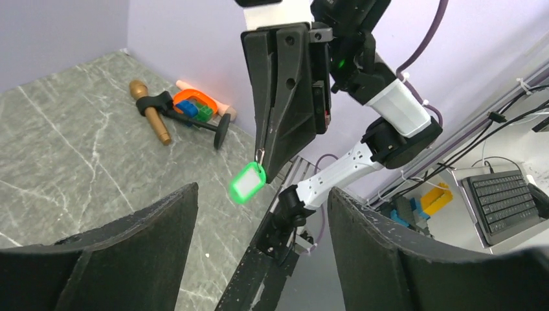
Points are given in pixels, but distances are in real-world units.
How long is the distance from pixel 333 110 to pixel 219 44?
395mm

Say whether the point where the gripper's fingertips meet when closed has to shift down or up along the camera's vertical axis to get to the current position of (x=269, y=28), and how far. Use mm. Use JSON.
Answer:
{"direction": "up", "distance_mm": 122}

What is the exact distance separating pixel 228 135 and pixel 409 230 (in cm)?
84.4

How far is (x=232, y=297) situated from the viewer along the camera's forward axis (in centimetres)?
59.5

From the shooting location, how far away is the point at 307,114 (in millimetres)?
255

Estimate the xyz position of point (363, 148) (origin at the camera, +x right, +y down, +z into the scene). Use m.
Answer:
(0.180, -0.017, 0.561)

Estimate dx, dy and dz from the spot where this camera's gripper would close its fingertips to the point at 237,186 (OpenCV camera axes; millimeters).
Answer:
(-23, 6, 78)

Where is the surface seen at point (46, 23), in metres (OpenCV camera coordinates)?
(-0.551, -0.324, 0.672)

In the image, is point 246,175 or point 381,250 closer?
point 381,250

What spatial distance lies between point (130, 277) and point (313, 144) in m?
0.867

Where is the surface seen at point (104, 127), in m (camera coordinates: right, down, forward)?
(-0.444, -0.078, 0.727)

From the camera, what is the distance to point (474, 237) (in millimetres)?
1100

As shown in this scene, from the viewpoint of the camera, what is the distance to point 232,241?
68.1 cm

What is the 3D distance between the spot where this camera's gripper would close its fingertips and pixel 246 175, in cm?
7.5

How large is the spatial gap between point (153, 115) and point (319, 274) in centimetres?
62.3

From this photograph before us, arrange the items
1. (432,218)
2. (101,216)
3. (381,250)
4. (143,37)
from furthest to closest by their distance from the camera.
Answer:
(432,218), (143,37), (101,216), (381,250)

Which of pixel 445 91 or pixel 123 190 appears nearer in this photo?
pixel 123 190

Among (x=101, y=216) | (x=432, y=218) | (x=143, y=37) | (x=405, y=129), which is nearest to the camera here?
(x=405, y=129)

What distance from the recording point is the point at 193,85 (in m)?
0.961

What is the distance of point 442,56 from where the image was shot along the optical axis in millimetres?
681

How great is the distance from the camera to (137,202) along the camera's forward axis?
64.1 centimetres

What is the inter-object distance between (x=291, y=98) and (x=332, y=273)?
25.24 inches

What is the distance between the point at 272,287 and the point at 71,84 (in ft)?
2.498

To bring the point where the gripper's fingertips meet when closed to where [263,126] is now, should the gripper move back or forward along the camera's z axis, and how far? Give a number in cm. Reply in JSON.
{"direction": "forward", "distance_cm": 8.0}

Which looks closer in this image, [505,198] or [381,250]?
[381,250]

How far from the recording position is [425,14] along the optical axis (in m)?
0.642

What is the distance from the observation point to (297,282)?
0.680 metres
